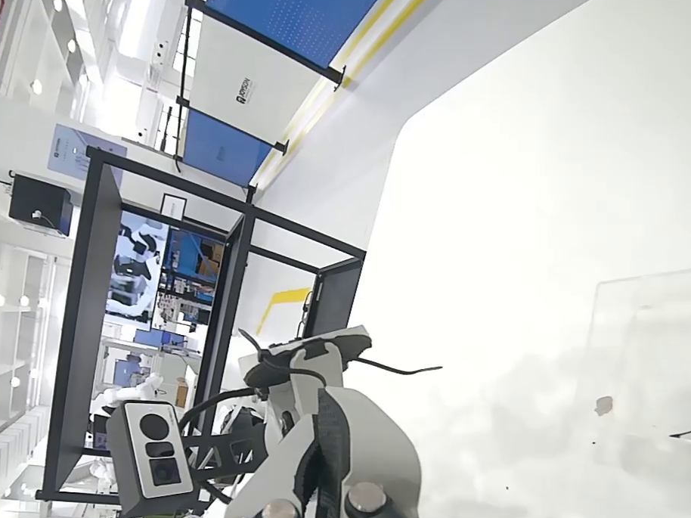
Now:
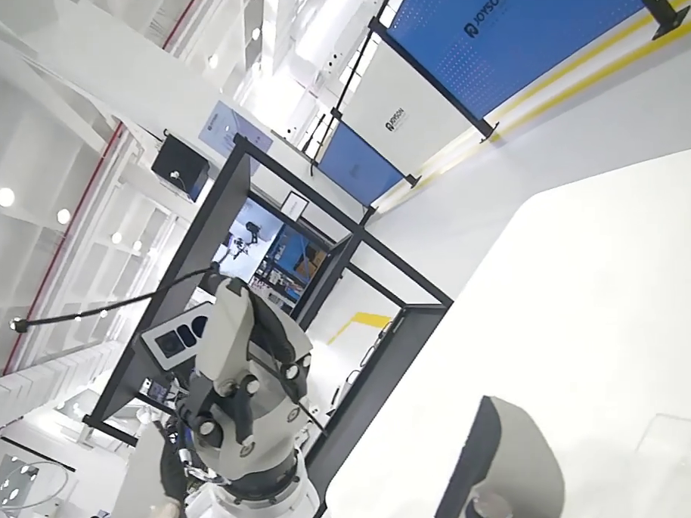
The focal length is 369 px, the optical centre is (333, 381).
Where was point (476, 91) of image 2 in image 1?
[314, 40]
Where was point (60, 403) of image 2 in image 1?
[5, 490]
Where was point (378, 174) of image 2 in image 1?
[246, 151]
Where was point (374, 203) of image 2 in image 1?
[252, 181]
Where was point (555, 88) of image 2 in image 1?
[392, 16]
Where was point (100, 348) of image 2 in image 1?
[25, 420]
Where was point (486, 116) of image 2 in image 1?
[331, 62]
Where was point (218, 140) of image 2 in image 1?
[69, 164]
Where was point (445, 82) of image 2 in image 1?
[285, 37]
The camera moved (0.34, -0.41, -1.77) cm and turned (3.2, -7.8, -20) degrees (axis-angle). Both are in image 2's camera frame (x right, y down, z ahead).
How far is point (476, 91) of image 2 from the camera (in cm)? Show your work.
Same point in image 1: (314, 40)
Lens distortion: too large to triangulate
Depth by eye: about 237.1 cm
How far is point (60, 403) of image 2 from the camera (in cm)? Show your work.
Same point in image 1: (5, 490)
Lens distortion: too large to triangulate
Depth by eye: about 437.2 cm
